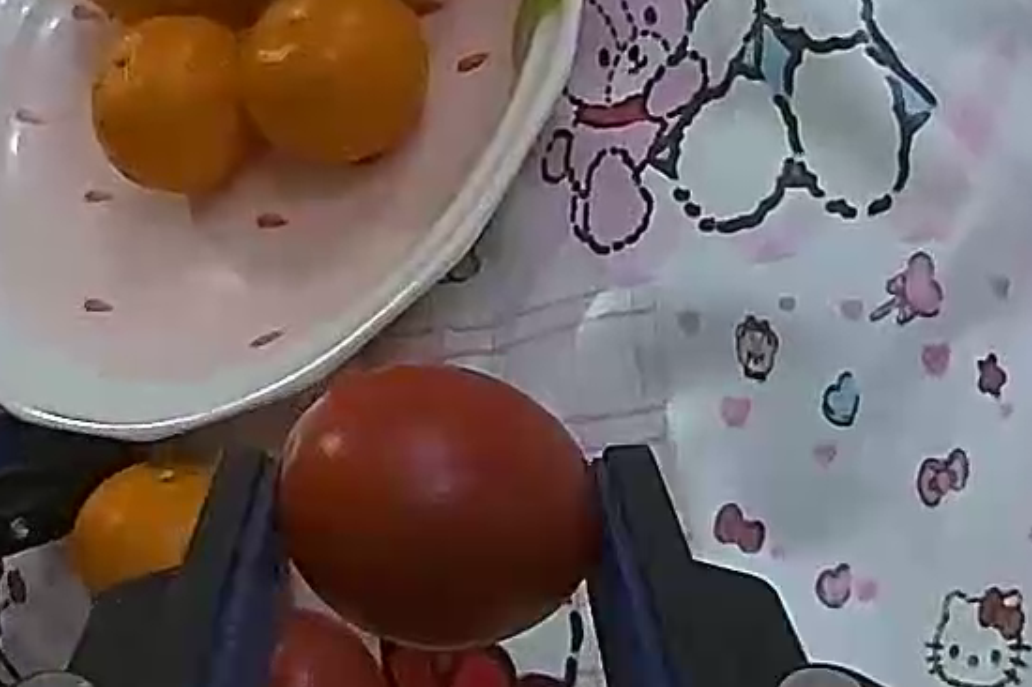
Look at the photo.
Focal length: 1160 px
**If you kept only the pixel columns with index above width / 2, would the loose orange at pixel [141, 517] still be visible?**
no

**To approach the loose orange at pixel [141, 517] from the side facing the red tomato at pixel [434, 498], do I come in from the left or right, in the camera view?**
right

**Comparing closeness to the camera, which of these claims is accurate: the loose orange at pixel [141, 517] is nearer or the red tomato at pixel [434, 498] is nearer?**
the red tomato is nearer

